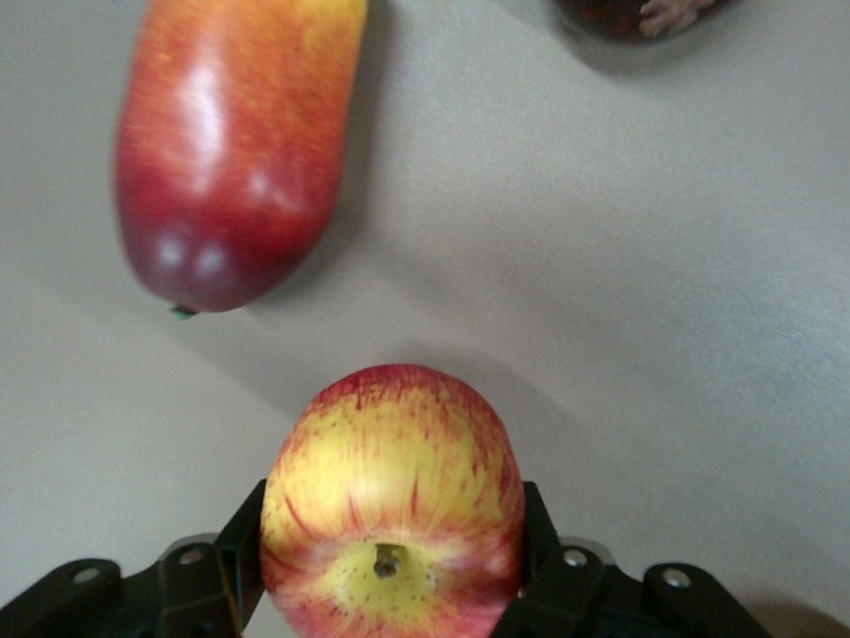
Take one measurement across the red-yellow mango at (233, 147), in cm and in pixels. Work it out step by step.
True size ≈ 6.2 cm
Edges: (117, 128), (342, 165)
Apparent size = √((342 − 117)² + (165 − 128)²) = 228 px
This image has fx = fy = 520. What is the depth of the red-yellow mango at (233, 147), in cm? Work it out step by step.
Depth = focal length × true size ÷ apparent size = 520 × 6.2 ÷ 228 = 14.1 cm
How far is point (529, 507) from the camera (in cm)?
13.8
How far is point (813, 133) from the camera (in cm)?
16.3
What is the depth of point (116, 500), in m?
0.247
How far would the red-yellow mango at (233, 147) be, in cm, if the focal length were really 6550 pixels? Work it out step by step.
Depth = focal length × true size ÷ apparent size = 6550 × 6.2 ÷ 228 = 178.1 cm
